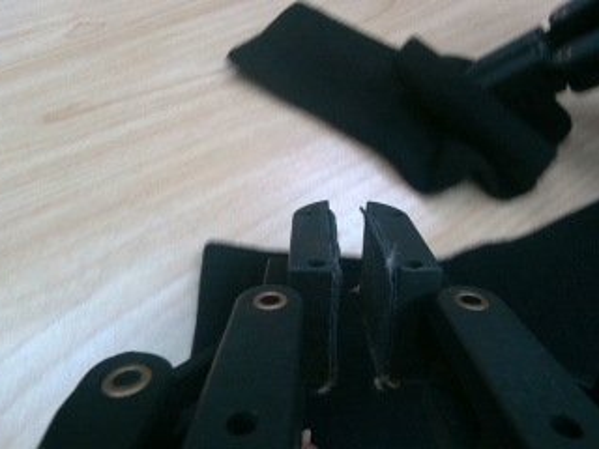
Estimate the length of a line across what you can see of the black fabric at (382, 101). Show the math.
Real size ~ 16.3 cm
Opposite edges: (242, 45), (546, 167)
Size in the image = sqrt((546 - 242)**2 + (167 - 45)**2) = 328 px
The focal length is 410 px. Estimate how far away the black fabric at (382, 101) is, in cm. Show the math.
Depth = focal length * real size / size in the image = 410 * 16.3 / 328 = 20.4 cm
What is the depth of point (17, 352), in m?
0.131
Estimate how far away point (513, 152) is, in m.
0.175
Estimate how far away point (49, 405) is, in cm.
12.4
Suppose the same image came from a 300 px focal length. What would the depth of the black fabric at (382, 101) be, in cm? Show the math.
Depth = focal length * real size / size in the image = 300 * 16.3 / 328 = 14.9 cm
